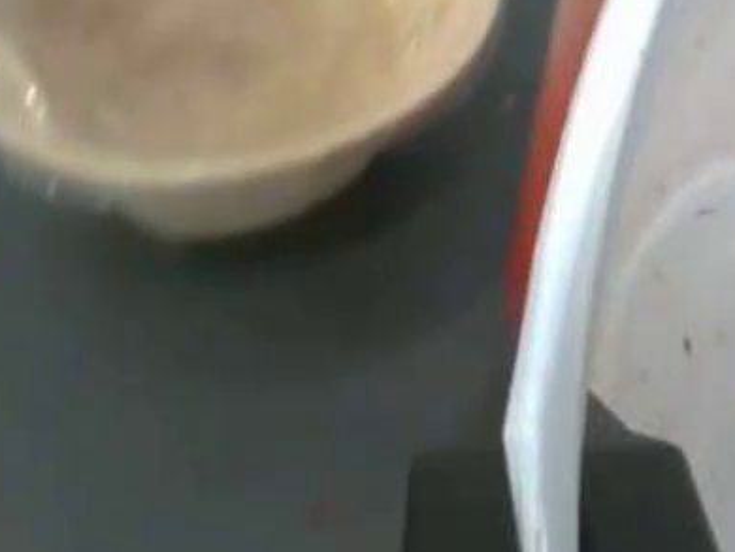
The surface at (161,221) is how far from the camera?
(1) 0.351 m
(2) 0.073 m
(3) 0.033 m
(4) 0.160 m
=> 1
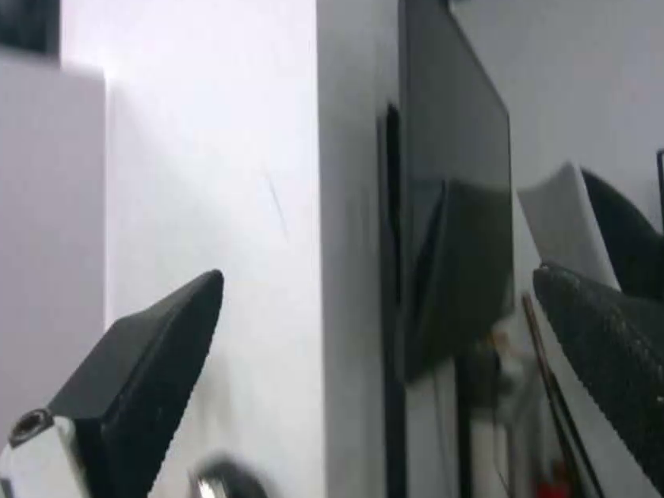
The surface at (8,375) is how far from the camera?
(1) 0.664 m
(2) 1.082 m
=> 2
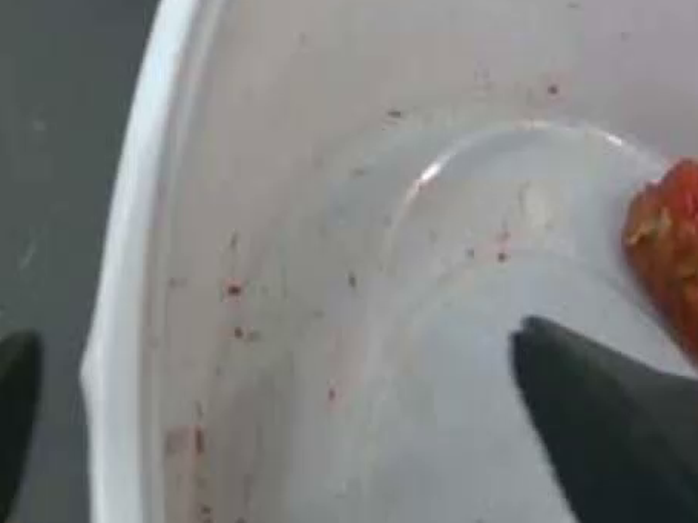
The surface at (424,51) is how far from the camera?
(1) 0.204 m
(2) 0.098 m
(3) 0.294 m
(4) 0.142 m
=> 1
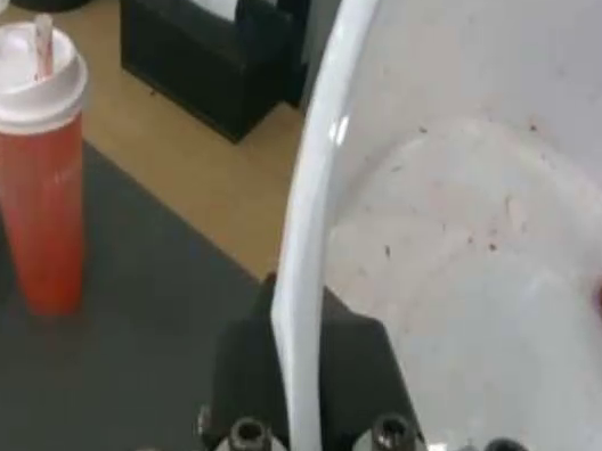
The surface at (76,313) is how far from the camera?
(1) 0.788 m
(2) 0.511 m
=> 2
